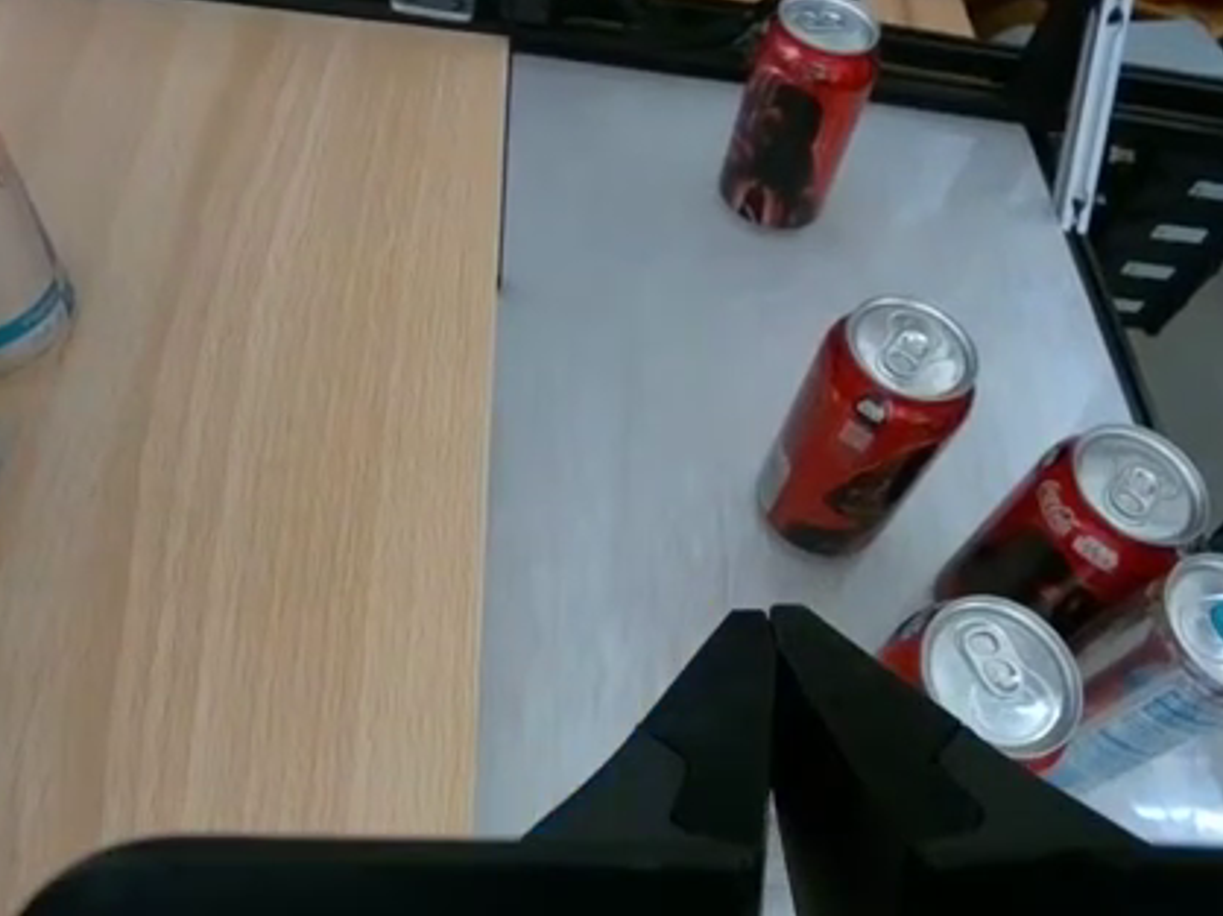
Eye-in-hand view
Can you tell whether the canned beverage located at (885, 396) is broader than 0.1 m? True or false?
false
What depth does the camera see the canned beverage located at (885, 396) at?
around 0.360 m
